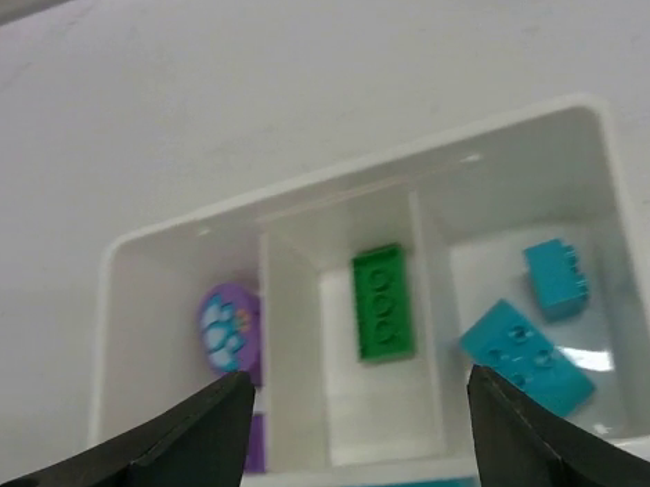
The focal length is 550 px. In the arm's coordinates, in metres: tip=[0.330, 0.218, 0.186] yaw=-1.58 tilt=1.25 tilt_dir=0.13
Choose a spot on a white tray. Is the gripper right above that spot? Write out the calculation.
White tray: at (466, 195)
Spot straight below the gripper: (461, 426)
Error right in the image: about 0.010 m
Error up in the image: about 0.113 m
Image right, in the arm's axes = (cos(yaw), sin(yaw)) = (cos(-1.58), sin(-1.58)) = (-0.009, -1.000)
Image up, in the arm's axes = (-sin(yaw), cos(yaw)) = (1.000, -0.009)
Move = error right * image right + error up * image up = 0.010 * (-0.009, -1.000) + 0.113 * (1.000, -0.009) = (0.113, -0.011) m
Goal = tip + move = (0.330, 0.218) + (0.113, -0.011) = (0.443, 0.207) m
Distance to move = sqrt(0.113^2 + (-0.011)^2) = 0.114 m
Lined up (within 0.02 m)? 0.114 >= 0.02, so no
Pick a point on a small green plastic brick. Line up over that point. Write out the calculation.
Small green plastic brick: at (378, 270)
Spot straight below the gripper: (461, 426)
Error right in the image: about -0.053 m
Error up in the image: about 0.099 m
Image right, in the arm's axes = (cos(yaw), sin(yaw)) = (cos(-1.58), sin(-1.58)) = (-0.009, -1.000)
Image up, in the arm's axes = (-sin(yaw), cos(yaw)) = (1.000, -0.009)
Move = error right * image right + error up * image up = -0.053 * (-0.009, -1.000) + 0.099 * (1.000, -0.009) = (0.099, 0.052) m
Goal = tip + move = (0.330, 0.218) + (0.099, 0.052) = (0.429, 0.270) m
Distance to move = sqrt(0.099^2 + 0.052^2) = 0.112 m
Lined up to begin with (within 0.02 m)? 0.112 >= 0.02, so no
